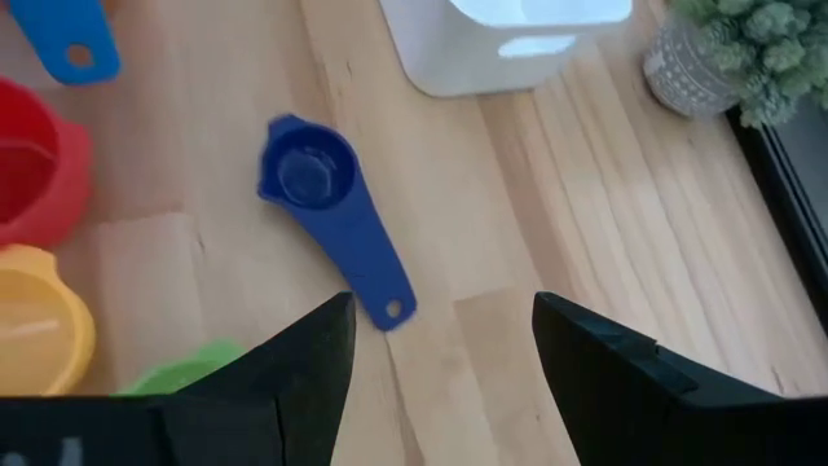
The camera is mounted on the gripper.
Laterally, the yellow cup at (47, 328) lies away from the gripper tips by 18.1 cm to the left.
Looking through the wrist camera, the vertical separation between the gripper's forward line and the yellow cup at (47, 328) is 5.3 cm down.
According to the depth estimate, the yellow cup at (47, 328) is 19.4 cm from the camera.
